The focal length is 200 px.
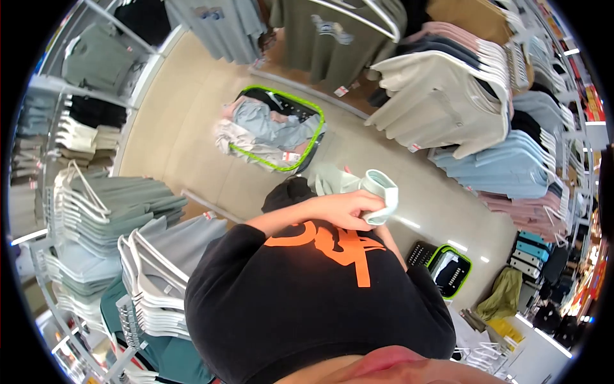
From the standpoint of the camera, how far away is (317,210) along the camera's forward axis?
322mm

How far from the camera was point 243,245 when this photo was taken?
274mm

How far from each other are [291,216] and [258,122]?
0.70 meters

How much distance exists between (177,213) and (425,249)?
1720 millimetres

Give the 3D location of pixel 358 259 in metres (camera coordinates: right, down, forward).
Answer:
(0.066, 0.093, 0.271)

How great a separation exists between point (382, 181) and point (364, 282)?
18.2 centimetres

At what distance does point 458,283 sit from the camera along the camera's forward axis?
124.8cm

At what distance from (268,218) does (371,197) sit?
183 millimetres

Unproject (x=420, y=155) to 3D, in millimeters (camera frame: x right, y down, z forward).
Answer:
(919, -341, 1491)

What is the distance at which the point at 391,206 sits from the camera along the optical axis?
27.7 centimetres

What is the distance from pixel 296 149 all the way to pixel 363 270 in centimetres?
91.2

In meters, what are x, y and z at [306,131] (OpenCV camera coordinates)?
(-0.040, -0.358, 1.079)

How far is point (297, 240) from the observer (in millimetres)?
274

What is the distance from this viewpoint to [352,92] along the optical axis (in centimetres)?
119.1

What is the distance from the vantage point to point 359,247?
299mm

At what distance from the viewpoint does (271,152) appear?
0.99 metres

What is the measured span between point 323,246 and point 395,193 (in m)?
0.13

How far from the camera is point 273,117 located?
3.131ft
